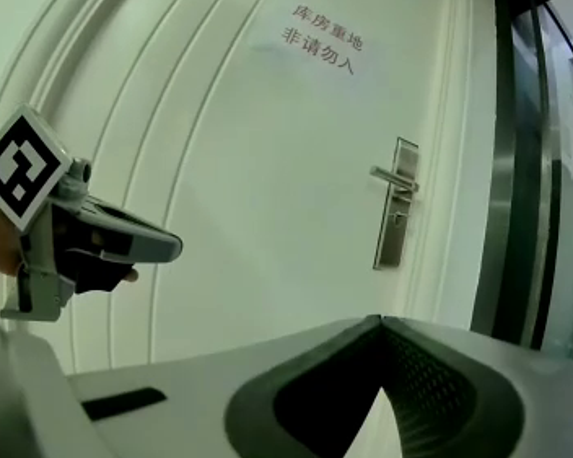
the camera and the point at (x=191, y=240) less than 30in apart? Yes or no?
yes
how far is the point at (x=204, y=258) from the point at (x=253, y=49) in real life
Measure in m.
~0.415m
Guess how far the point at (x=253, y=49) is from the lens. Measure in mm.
~453mm
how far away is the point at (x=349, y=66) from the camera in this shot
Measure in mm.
~501mm
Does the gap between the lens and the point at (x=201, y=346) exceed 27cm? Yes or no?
yes
